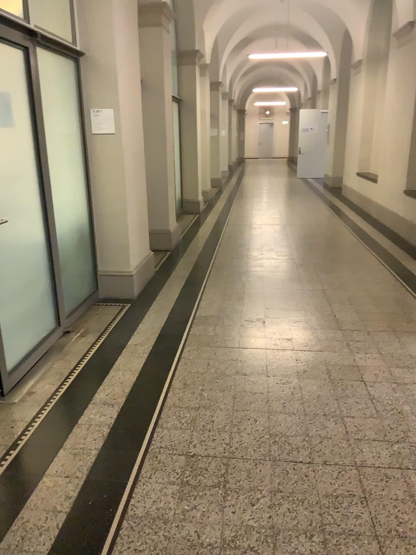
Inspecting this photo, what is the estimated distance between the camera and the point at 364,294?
4.44m

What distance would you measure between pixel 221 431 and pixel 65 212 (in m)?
2.28

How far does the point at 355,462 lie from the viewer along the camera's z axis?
2.18 metres

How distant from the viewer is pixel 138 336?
3.62 m

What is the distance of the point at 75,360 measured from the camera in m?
3.22

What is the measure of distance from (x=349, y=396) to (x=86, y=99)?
324 cm

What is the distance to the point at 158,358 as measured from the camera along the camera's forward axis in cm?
327

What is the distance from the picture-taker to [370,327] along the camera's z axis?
3721 millimetres

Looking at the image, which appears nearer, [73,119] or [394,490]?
[394,490]

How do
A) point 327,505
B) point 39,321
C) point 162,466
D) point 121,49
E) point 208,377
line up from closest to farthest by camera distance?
point 327,505
point 162,466
point 208,377
point 39,321
point 121,49

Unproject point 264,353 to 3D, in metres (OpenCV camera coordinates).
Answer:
(0.41, 0.59, 3.30)

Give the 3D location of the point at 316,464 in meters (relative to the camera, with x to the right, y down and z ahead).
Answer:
(0.51, 0.91, 2.17)

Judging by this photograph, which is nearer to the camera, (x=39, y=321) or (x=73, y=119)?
(x=39, y=321)

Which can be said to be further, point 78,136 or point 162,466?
point 78,136

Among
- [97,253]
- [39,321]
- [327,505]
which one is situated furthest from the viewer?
[97,253]

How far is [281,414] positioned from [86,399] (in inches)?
45.1

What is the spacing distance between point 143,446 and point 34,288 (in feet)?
4.76

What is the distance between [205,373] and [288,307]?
1349 mm

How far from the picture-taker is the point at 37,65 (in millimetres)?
3076

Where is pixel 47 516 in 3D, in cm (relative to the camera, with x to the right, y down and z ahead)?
(-65, 100, 189)

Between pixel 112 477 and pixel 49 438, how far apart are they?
48 cm

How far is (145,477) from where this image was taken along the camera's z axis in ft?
6.91

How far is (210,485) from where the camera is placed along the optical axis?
6.72 feet
